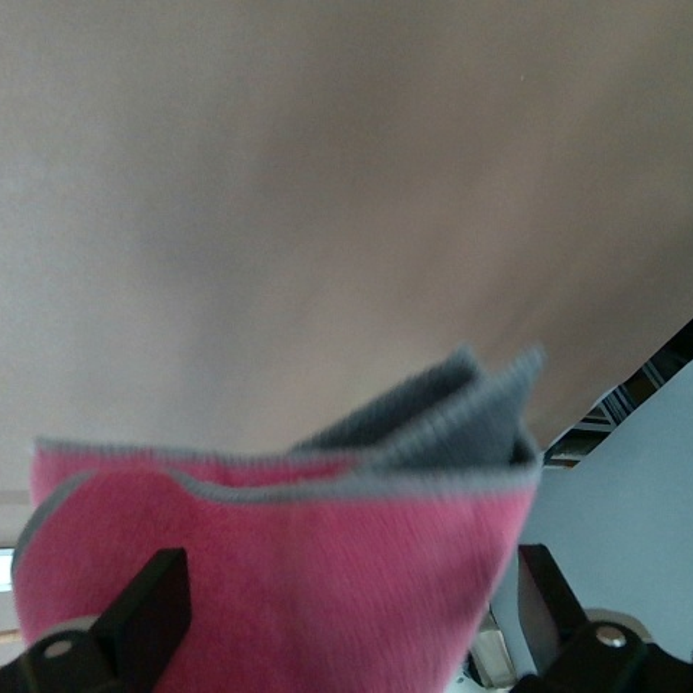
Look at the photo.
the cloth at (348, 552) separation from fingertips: 14 millimetres
